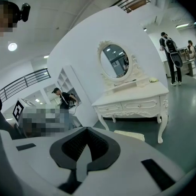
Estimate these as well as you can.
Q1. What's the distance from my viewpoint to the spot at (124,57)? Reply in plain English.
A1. 712 millimetres from the camera.

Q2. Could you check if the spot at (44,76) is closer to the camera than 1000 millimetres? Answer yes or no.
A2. no

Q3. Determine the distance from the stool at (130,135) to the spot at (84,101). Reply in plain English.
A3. Somewhere around 1165 millimetres.

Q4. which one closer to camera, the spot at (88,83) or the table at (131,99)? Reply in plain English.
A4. It looks like the table at (131,99) is nearer.

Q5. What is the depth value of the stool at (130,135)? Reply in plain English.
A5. Estimated at 513 millimetres.

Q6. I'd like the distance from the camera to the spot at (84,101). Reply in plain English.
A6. I'd say 1419 millimetres.

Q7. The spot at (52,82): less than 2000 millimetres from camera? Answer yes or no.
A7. no

